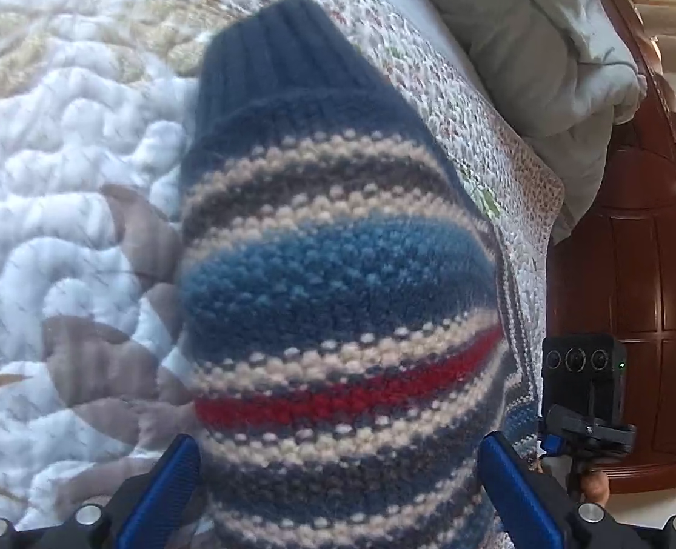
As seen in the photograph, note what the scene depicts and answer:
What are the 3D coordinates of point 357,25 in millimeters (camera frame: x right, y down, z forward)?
(15, -195, 241)

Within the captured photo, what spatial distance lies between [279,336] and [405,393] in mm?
34

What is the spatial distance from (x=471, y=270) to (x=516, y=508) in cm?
7.2

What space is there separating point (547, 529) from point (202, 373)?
0.097 meters

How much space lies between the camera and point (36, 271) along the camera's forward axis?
83mm

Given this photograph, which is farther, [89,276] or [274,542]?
[89,276]

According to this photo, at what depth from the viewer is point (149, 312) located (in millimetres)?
113

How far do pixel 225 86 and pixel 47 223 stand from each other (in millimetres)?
69

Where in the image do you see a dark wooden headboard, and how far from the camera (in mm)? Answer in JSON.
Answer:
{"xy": [636, 296], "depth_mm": 763}

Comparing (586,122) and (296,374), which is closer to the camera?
(296,374)

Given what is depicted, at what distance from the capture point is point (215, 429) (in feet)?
0.297

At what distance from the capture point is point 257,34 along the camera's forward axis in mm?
108

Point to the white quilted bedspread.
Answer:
(6, 193)

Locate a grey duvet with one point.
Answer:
(539, 36)

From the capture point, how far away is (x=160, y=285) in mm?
117

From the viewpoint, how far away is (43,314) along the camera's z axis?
8.3 centimetres

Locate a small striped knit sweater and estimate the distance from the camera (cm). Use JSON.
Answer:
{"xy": [339, 345], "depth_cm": 8.4}

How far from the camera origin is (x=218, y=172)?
0.095 metres

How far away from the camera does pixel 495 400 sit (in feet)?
0.398

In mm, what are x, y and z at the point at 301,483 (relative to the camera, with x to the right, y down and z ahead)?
(-9, 50, 79)

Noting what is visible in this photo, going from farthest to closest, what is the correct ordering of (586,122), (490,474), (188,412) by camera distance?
(586,122)
(188,412)
(490,474)
